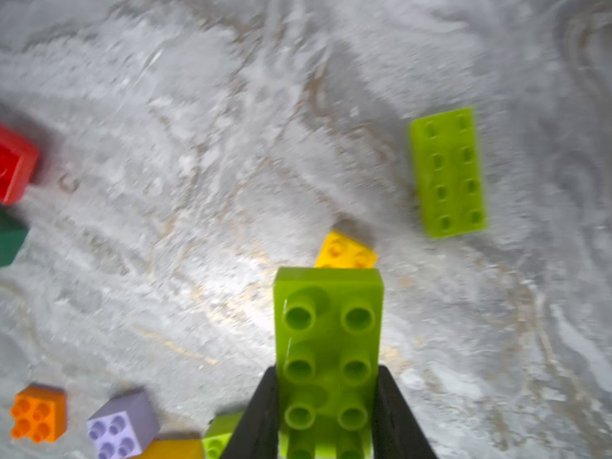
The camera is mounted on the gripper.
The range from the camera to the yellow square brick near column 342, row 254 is 6 inches.
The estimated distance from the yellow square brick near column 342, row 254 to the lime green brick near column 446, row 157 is 3 inches.
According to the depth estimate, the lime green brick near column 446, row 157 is 6 inches from the camera.
